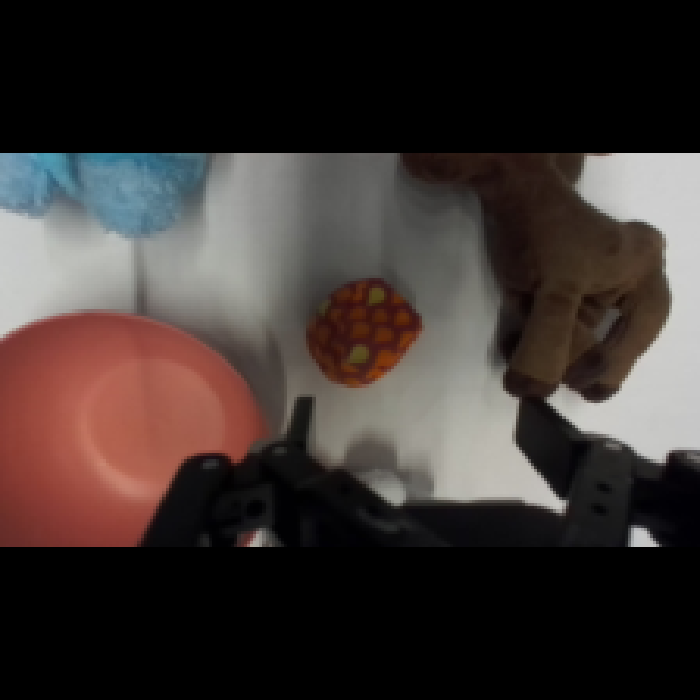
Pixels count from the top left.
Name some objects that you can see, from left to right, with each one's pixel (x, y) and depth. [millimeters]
- red bowl: [98, 410], 261 mm
- blue plush toy: [139, 195], 175 mm
- orange patterned ball: [364, 329], 225 mm
- brown plush toy: [585, 292], 222 mm

